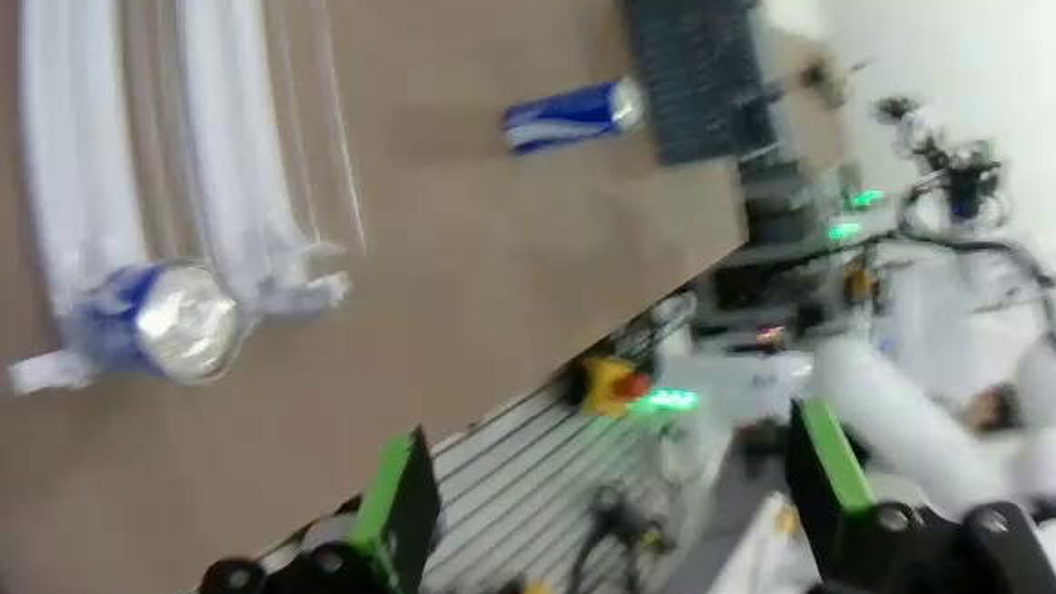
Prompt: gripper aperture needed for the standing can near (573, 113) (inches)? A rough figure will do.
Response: 2 in

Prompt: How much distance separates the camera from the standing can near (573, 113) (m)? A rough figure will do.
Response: 0.60 m

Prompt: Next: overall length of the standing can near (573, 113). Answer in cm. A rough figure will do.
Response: 15 cm

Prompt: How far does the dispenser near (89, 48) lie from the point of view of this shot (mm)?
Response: 299 mm

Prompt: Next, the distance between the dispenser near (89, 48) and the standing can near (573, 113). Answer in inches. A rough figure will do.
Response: 16 in

